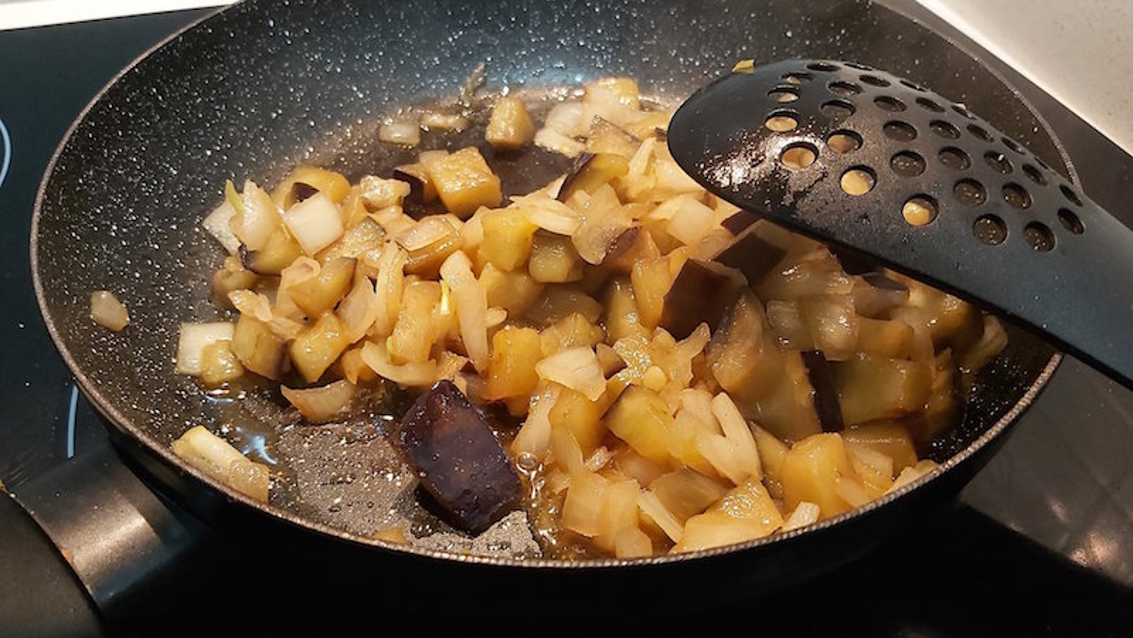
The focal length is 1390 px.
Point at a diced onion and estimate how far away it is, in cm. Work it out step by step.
Location: (468, 306)
Endpoints: (455, 253), (483, 370)
Apparent size = √((483 - 455)² + (370 - 253)²) = 120 px
Real size ≈ 3.1 cm
Depth = focal length · real size / apparent size = 1390 · 3.1 / 120 = 35.9 cm
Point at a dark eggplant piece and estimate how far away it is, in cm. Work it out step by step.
Location: (458, 458)
Endpoints: (418, 397), (496, 521)
Apparent size = √((496 - 418)² + (521 - 397)²) = 146 px
Real size ≈ 3.3 cm
Depth = focal length · real size / apparent size = 1390 · 3.3 / 146 = 31.4 cm
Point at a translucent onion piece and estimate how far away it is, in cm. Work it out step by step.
Location: (574, 372)
Endpoints: (540, 360), (605, 382)
Apparent size = √((605 - 540)² + (382 - 360)²) = 69 px
Real size ≈ 1.6 cm
Depth = focal length · real size / apparent size = 1390 · 1.6 / 69 = 32.2 cm
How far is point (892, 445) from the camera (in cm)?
32.9
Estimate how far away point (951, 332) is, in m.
0.344
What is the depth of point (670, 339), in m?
0.343
